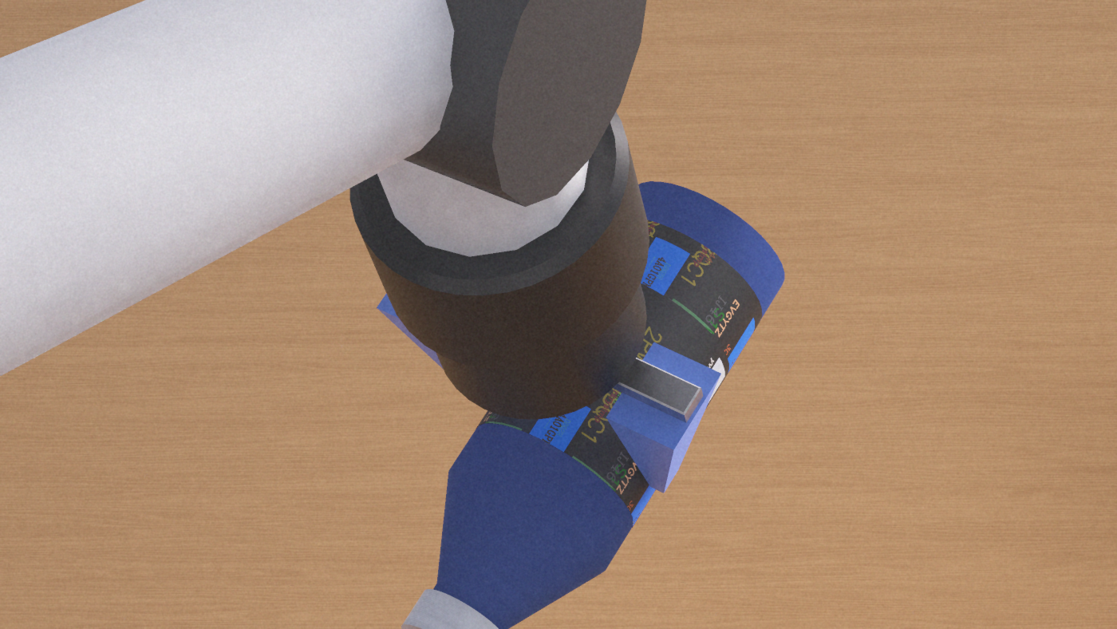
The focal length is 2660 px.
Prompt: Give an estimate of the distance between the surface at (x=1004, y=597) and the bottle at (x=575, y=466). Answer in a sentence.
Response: It's about 1.55 m.

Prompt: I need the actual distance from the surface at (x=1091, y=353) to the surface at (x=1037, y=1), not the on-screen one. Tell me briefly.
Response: Estimated: 0.56 m.

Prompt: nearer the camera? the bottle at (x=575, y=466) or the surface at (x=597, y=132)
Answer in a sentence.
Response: The surface at (x=597, y=132) is the nearer one.

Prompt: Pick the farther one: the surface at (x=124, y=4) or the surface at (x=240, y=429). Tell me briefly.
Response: The surface at (x=124, y=4), by depth.

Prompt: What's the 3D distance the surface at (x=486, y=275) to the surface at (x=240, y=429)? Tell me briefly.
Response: Straight line: 1.79 m.

